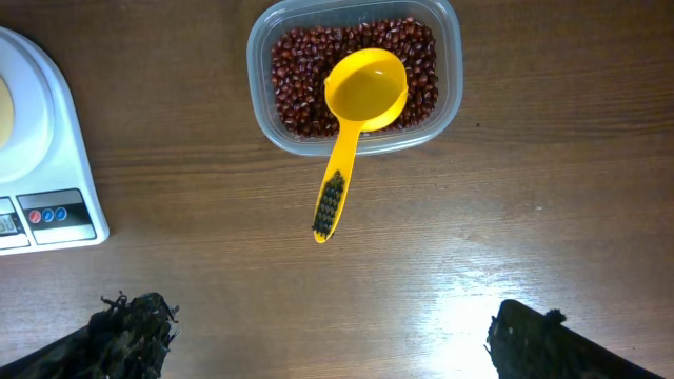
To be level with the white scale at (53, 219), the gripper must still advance 22.9cm.
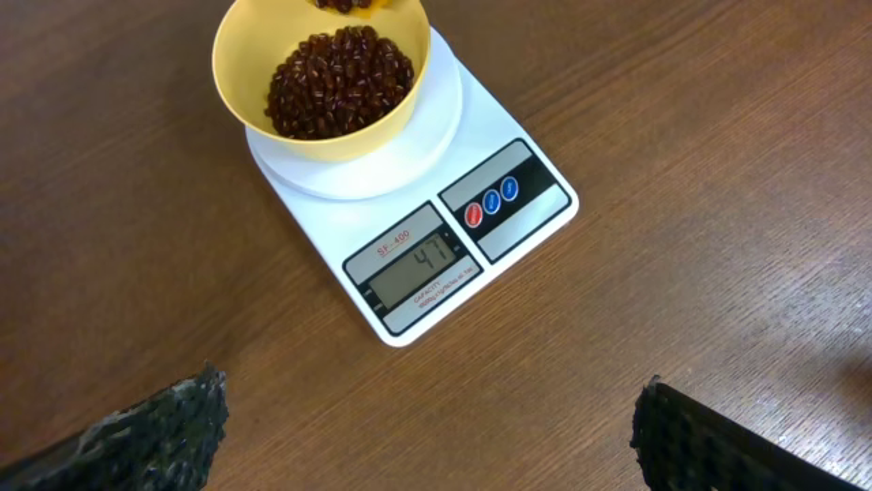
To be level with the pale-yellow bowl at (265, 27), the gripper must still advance 22.4cm.
